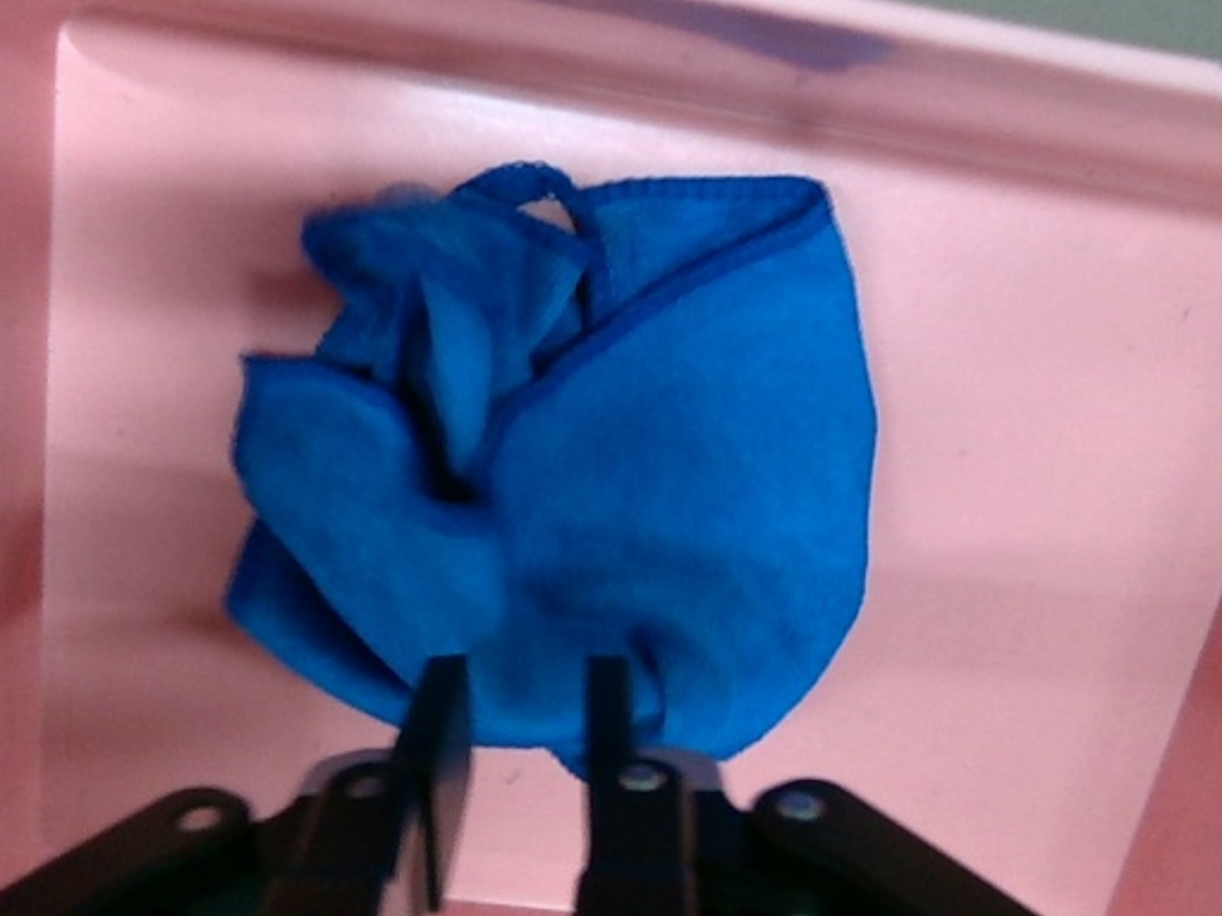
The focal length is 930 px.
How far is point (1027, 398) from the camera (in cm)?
22.5
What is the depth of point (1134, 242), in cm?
21.7
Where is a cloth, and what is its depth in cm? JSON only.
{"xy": [558, 446], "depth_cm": 19.2}
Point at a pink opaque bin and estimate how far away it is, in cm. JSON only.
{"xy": [106, 68], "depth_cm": 19.5}
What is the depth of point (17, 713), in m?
0.222
